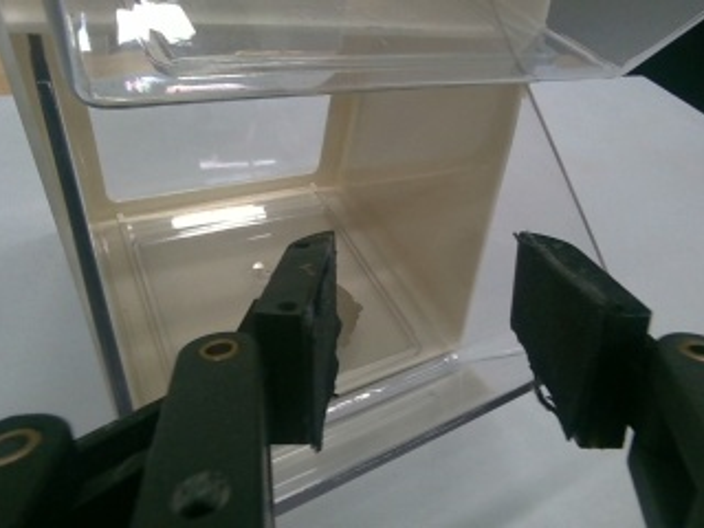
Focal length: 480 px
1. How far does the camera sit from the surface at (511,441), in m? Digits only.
0.187
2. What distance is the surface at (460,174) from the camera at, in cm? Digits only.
18.7
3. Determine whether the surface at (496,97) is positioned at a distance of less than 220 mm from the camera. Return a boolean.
True
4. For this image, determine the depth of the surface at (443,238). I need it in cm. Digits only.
20.6
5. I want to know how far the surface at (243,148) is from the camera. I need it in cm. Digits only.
29.7
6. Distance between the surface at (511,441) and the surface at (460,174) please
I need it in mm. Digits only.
108
